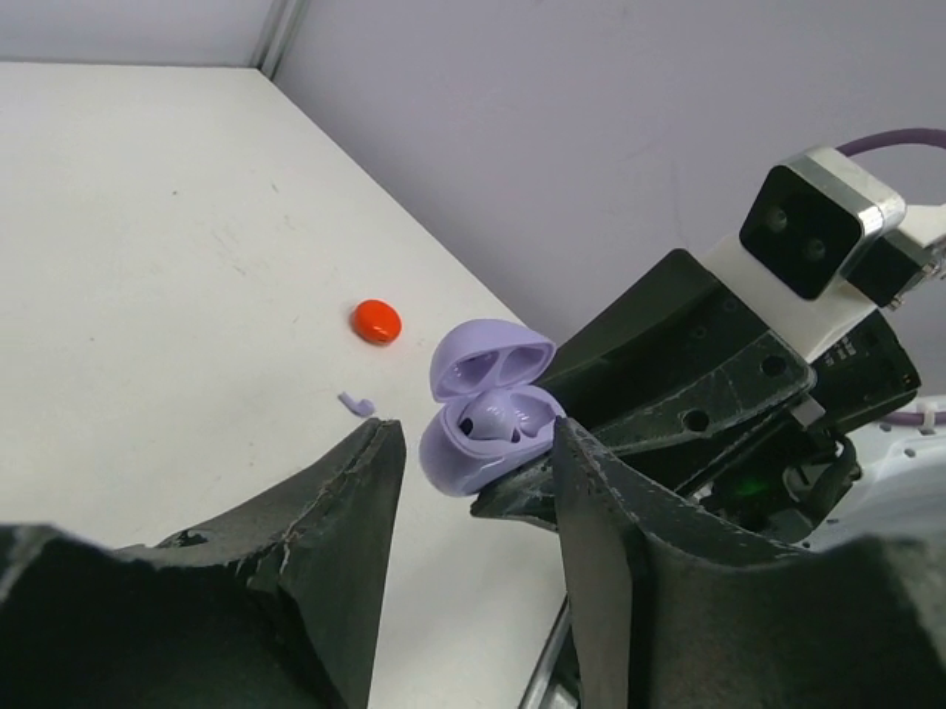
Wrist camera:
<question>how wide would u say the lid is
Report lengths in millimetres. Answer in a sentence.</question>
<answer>In reality, the lid is 20 mm wide.</answer>
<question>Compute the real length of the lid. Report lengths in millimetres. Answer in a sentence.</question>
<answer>A ruler laid along the lid would read about 37 mm.</answer>
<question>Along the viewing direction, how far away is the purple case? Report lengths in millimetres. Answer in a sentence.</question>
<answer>The photo places the purple case at a depth of 158 mm.</answer>
